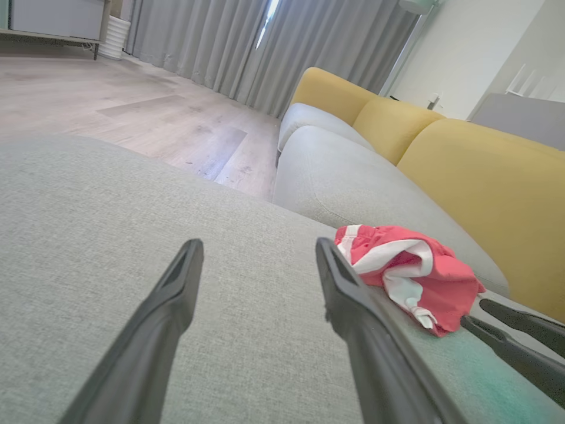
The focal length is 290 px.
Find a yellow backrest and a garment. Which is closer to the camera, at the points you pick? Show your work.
Yellow backrest: pixel (541, 202), depth: about 74.2 cm
Garment: pixel (399, 259), depth: about 28.3 cm
Comparison: 28.3 < 74.2
Closer to the camera: garment
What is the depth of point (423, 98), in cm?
221.6
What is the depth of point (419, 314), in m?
0.275
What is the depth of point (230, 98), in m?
3.394
